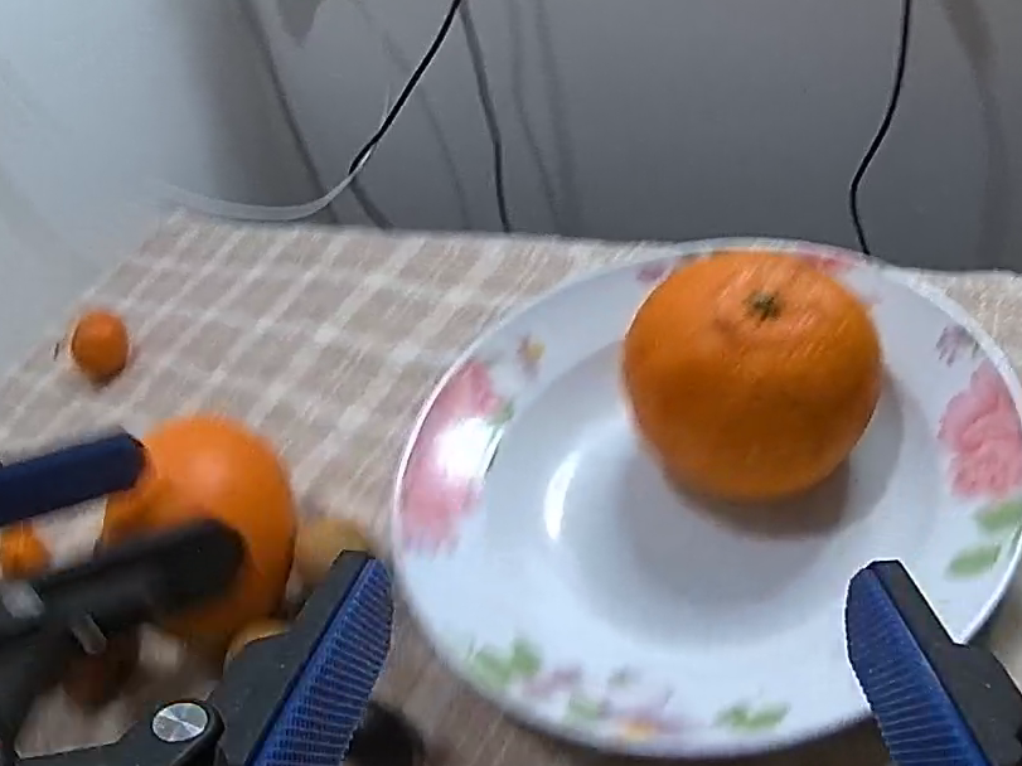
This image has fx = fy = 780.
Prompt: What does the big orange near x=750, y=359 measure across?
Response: 70 millimeters

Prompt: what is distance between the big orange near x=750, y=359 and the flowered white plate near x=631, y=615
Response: 76 millimeters

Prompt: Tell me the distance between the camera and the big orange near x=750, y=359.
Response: 192 millimeters

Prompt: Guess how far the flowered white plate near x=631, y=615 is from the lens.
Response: 203 millimeters

